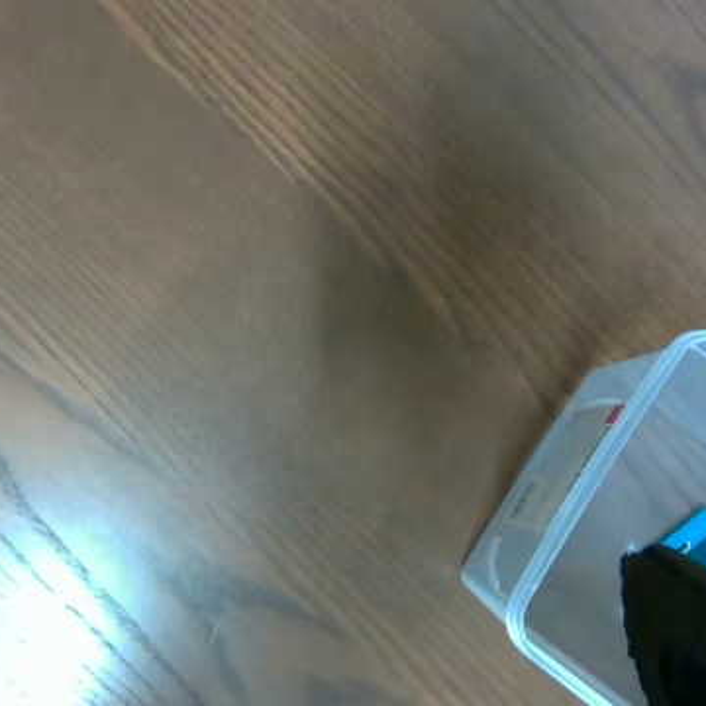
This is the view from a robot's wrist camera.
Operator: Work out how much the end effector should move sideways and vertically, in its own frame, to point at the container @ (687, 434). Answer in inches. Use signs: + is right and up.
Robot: (9.5, -6.2)
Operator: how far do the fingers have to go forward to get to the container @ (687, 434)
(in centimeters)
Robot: 27.9
